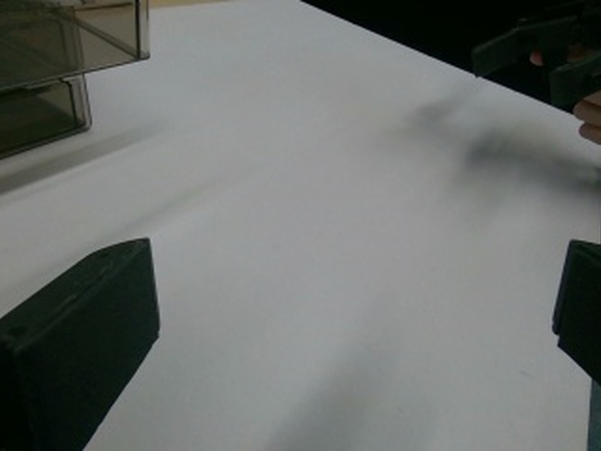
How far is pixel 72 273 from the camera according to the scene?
0.073m

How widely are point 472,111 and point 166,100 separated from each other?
316mm

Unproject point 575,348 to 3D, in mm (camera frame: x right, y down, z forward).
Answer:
(55, 25, 78)

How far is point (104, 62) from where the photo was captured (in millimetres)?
188

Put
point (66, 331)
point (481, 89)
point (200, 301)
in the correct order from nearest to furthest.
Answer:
1. point (66, 331)
2. point (200, 301)
3. point (481, 89)

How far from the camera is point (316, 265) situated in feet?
0.739

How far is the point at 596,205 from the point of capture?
342 mm

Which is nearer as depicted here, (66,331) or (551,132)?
(66,331)

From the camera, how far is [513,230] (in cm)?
28.8

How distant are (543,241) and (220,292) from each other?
23.3cm

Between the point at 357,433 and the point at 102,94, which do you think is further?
the point at 102,94

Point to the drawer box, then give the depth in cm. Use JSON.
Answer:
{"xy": [6, 57], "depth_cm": 15.3}

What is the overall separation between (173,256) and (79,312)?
14.9 cm

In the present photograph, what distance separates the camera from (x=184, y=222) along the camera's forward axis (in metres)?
0.229

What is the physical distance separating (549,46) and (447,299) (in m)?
0.226

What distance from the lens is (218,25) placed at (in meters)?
0.460

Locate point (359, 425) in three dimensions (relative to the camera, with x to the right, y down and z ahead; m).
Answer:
(0.024, 0.082, 0.165)

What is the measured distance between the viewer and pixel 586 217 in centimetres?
32.4
